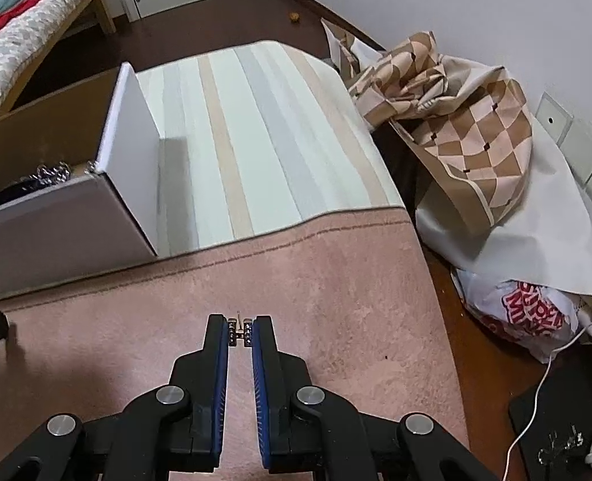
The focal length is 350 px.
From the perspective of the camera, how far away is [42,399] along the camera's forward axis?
142 mm

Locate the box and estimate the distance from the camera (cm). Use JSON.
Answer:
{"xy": [41, 237], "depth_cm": 15.1}

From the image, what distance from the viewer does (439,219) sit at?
24.22 inches

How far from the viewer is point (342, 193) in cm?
21.3

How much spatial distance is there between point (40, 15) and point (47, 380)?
49.57 inches

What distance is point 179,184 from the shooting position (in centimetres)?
22.6

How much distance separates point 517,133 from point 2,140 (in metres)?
0.70

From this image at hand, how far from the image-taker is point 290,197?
0.702 feet

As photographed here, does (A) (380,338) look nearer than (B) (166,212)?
Yes

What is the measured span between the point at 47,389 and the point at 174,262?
10.6 cm

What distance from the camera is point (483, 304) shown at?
0.54 m

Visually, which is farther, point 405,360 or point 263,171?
point 263,171

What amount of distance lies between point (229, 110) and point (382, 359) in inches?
8.58

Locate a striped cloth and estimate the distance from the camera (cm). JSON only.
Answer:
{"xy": [258, 132], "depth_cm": 25.1}

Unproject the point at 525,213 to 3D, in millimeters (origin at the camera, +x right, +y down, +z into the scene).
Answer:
(408, -45, 523)

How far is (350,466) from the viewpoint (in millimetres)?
54

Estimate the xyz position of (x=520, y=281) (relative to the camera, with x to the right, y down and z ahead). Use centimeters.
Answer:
(36.3, 6.4, 48.1)

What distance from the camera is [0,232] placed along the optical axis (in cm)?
13.9
